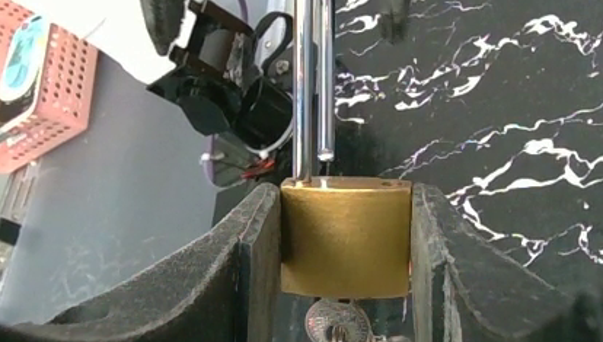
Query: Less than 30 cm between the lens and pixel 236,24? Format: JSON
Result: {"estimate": false}
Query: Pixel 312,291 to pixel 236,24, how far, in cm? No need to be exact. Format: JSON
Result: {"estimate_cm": 40}
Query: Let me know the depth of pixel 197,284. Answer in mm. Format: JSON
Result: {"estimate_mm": 89}
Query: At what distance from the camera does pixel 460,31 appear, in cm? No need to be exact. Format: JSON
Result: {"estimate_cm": 51}
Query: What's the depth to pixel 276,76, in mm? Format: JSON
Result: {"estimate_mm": 644}
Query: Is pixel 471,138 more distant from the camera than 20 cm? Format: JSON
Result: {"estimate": true}
